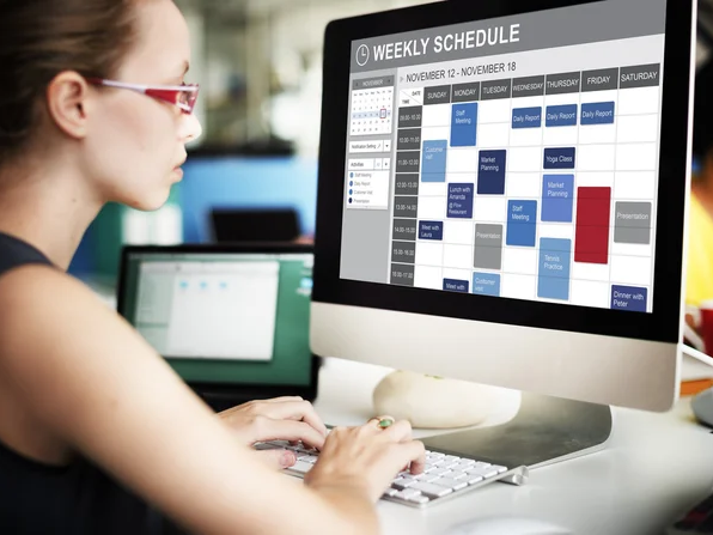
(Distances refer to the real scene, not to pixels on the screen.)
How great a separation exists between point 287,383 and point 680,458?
0.59 metres

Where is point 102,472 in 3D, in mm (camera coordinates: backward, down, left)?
(-626, 167, 208)

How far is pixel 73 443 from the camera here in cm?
55

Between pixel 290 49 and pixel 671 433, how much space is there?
5.48 m

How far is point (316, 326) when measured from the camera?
3.64 ft

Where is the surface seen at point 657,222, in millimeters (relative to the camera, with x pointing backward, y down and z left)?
(-769, -46, -302)

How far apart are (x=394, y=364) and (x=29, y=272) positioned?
541mm

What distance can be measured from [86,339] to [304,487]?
215 mm

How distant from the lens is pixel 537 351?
865 mm

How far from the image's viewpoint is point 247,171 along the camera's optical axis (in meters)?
2.78

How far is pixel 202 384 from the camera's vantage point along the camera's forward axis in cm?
126

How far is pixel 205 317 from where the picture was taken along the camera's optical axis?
4.17ft

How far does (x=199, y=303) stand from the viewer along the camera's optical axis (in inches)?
50.3

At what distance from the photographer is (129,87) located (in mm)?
704

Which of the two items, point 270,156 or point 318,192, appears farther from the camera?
point 270,156

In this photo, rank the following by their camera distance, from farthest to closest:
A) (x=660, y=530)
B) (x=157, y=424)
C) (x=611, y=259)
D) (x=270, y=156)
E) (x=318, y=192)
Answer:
(x=270, y=156)
(x=318, y=192)
(x=611, y=259)
(x=660, y=530)
(x=157, y=424)

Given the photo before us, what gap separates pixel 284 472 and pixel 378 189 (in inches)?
15.8

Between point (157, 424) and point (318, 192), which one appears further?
point (318, 192)

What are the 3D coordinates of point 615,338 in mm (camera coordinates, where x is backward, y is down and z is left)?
(-798, 74, -270)

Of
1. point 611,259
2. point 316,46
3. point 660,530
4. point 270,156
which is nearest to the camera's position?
point 660,530

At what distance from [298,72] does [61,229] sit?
5554 mm

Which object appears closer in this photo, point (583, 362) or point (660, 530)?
point (660, 530)

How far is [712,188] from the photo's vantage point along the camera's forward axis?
8.22 feet
